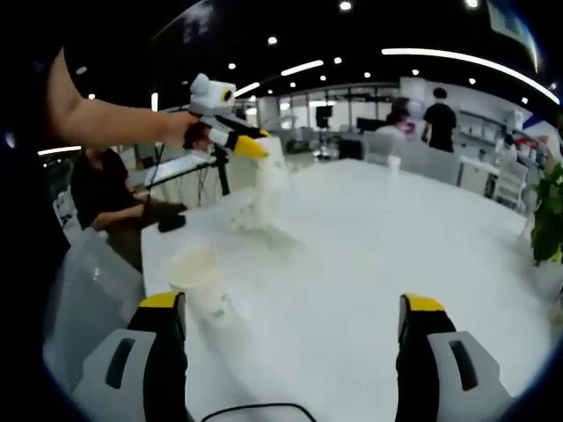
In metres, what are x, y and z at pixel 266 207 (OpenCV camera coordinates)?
(-0.042, -0.011, 0.341)

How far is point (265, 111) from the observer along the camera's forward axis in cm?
541.9

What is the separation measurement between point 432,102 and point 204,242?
5156 millimetres

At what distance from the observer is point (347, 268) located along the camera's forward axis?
1.063ft

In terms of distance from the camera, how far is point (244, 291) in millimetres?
289

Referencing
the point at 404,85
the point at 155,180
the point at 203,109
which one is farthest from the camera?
the point at 404,85

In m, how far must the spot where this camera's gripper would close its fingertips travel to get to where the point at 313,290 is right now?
0.175

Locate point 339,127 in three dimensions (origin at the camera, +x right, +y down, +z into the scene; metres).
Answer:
(1.610, -2.814, 5.420)

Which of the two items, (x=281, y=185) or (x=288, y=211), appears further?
(x=288, y=211)

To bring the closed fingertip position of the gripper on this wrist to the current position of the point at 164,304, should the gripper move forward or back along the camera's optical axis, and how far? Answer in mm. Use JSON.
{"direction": "back", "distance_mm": 51}

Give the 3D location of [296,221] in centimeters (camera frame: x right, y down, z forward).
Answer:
(1.6, 1.8, 49.2)

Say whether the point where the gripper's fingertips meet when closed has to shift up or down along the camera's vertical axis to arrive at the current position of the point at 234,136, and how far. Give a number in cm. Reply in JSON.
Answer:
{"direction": "up", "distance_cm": 17.8}

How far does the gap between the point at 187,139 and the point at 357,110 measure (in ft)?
19.939

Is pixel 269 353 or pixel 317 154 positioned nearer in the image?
pixel 269 353

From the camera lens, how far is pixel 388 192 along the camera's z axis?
0.641m

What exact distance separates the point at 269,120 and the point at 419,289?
6055mm

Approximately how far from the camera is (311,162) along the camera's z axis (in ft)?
14.908

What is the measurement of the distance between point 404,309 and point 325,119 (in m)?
5.207

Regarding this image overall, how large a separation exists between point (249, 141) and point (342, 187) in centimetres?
50.3

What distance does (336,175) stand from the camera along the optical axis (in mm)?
849

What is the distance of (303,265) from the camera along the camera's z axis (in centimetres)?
34.1

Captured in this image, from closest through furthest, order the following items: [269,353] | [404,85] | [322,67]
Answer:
[269,353]
[404,85]
[322,67]

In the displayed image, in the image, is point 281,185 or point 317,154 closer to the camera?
point 281,185

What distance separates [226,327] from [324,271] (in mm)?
194

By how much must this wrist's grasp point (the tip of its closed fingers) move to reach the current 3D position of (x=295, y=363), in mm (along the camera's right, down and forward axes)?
(-5, 129, 48)

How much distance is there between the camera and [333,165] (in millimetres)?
1025

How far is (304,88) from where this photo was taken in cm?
519.3
